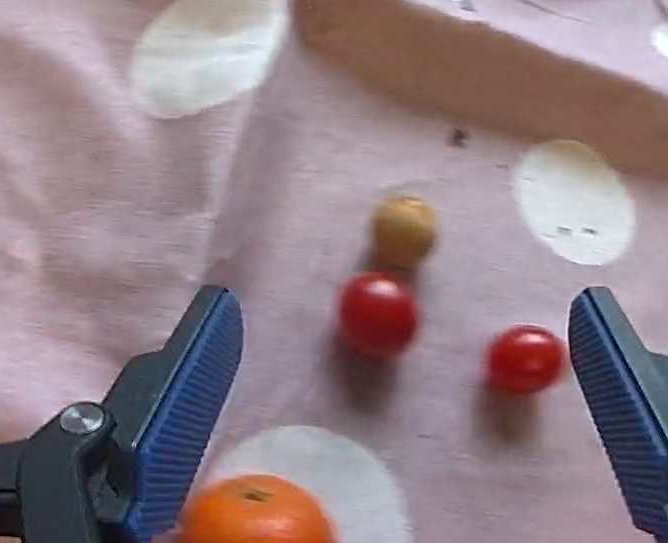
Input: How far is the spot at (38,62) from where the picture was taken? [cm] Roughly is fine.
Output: 23
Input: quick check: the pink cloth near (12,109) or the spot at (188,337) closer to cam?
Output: spot at (188,337)
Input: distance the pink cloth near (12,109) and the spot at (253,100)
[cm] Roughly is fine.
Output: 10
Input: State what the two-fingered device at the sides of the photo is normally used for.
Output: Gripping and picking up objects
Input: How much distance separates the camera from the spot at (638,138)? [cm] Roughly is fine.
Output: 29
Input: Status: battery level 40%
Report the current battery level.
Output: The battery level is 40%.
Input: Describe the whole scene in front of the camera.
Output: A gripper with two blue ribbed fingers is held over a pink cloth with large white spots. Two small shiny red round items and a small yellowish-brown ball lie on the cloth, with an orange fruit at the bottom edge. A brown strip runs across the top right.
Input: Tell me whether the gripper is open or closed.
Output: The gripper is open.
